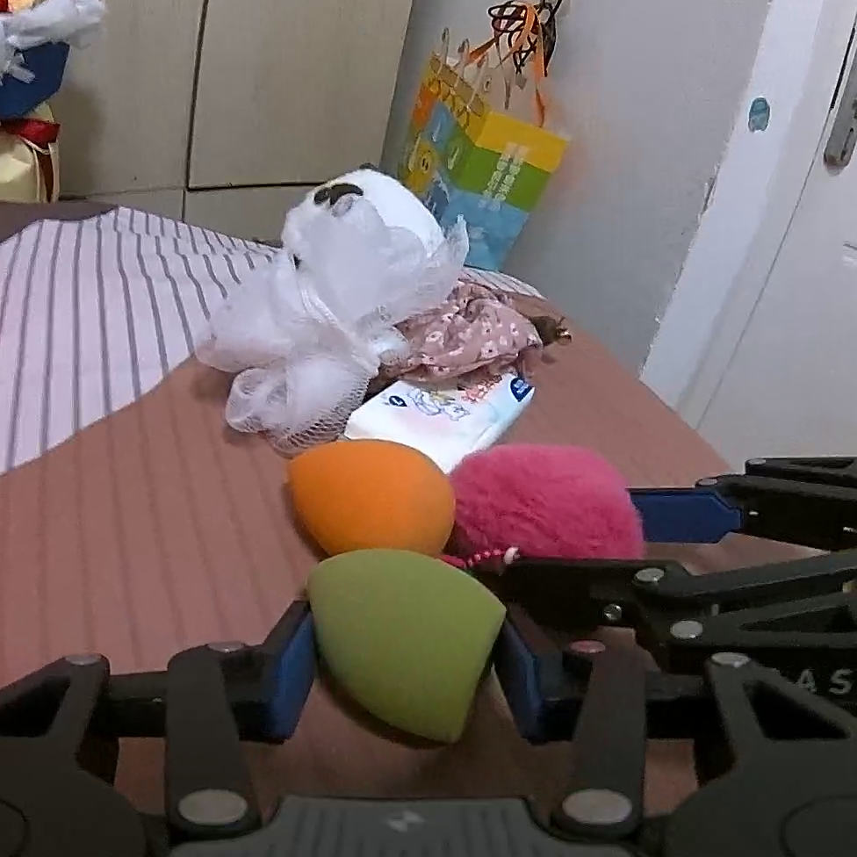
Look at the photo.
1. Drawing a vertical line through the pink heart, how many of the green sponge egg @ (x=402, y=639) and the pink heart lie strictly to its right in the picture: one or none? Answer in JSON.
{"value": "none"}
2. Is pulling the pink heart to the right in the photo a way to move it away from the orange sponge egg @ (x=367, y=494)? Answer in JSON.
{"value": "yes"}
